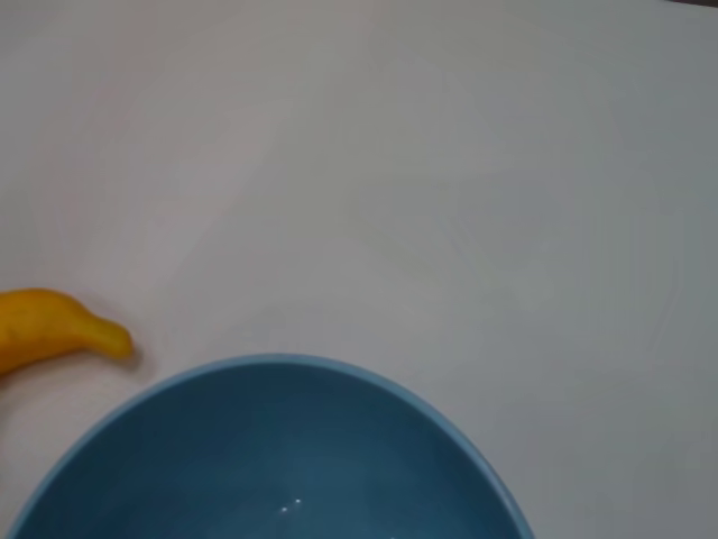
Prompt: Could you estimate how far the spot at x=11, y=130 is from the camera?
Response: 16.5in or so.

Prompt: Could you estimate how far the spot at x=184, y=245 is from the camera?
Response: 13.8in or so.

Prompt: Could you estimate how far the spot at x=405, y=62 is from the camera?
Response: 16.0in or so.

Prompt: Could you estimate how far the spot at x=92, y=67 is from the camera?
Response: 17.6in or so.

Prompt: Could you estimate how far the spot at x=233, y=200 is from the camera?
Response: 14.3in or so.

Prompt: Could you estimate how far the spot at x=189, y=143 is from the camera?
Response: 15.4in or so.

